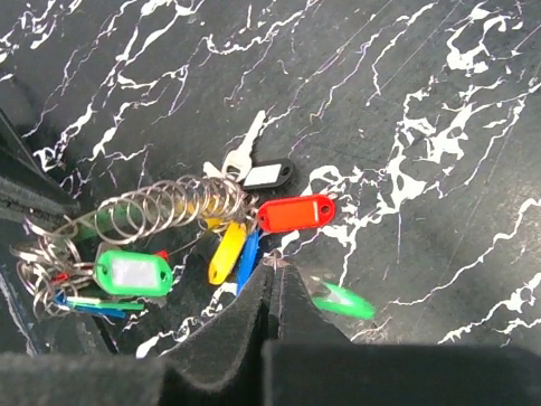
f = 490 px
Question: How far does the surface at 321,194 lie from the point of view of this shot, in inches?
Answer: about 12.3 inches

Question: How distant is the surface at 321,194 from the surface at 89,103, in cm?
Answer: about 22.9 centimetres

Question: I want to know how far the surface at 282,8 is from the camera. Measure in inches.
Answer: about 13.7 inches

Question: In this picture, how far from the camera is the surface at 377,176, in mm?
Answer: about 299 millimetres

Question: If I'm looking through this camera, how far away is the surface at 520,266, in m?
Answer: about 0.255 metres

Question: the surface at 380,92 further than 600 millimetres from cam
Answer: no

